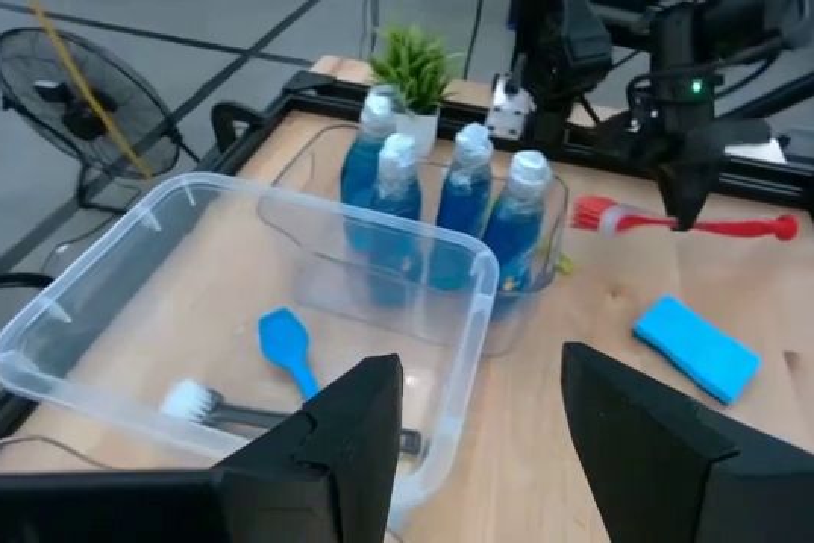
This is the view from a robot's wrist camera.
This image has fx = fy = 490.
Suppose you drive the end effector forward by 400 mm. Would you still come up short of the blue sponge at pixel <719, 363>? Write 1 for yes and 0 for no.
0
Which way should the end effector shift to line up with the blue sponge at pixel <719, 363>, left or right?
Right.
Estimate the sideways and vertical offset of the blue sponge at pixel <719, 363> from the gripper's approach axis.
253 mm right, then 173 mm down.
